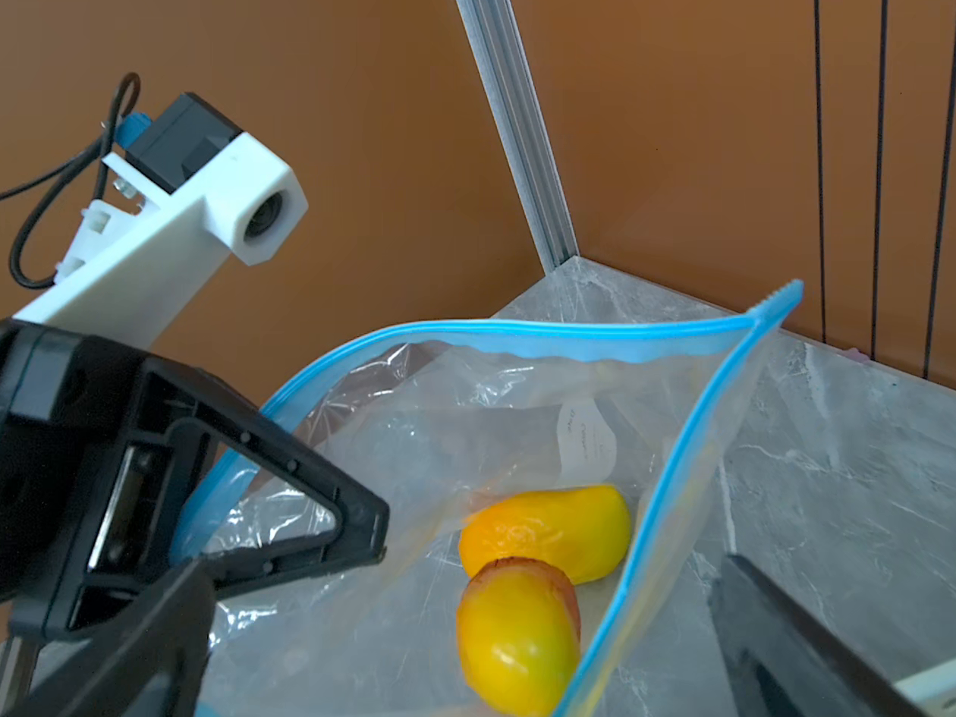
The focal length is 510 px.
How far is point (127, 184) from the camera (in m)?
0.16
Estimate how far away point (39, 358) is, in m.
0.12
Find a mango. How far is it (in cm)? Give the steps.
Location: (516, 608)
Edges: (457, 638), (580, 638)
Apparent span = 580 − 457 = 123 px
True span ≈ 5.7 cm
Distance = focal length × true span / apparent span = 510 × 5.7 / 123 = 23.6 cm
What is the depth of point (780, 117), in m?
0.39
